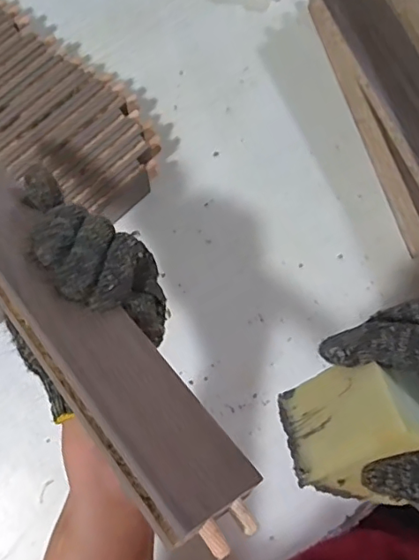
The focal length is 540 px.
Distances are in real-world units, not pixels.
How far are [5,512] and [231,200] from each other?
0.354 meters

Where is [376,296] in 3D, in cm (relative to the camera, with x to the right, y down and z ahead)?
(15.8, 1.5, 51.7)

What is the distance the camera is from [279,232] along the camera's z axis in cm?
52.7

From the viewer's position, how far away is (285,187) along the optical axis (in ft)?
1.754

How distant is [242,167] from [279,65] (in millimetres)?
118

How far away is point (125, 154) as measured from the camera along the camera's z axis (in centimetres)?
48.0

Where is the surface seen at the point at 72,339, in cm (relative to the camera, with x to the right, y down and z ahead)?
(-6.7, 2.9, 26.2)

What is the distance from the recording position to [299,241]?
0.526 metres

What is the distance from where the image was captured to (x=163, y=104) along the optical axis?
0.548 meters

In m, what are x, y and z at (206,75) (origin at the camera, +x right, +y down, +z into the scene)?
(-0.003, -0.213, 0.557)

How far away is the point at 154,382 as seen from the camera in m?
0.265

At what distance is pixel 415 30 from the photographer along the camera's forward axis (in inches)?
19.67

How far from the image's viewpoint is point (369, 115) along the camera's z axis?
1.679 ft

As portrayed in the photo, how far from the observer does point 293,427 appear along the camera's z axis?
28.0 cm
